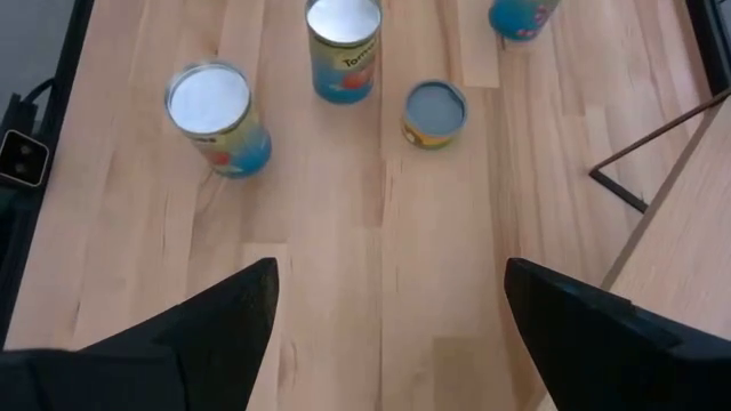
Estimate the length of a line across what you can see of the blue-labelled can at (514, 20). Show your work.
Actual size ≈ 6.1 cm
Opposite edges: (490, 20), (546, 20)
Apparent size = 546 - 490 = 56 px
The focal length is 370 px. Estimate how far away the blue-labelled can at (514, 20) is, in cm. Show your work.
Distance from the camera = focal length * actual size / apparent size = 370 * 6.1 / 56 = 40.3 cm
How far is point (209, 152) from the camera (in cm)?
32.1
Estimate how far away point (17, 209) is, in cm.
35.5
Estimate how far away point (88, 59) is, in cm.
40.8
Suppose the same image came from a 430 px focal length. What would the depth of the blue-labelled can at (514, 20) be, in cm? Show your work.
Distance from the camera = focal length * actual size / apparent size = 430 * 6.1 / 56 = 46.8 cm
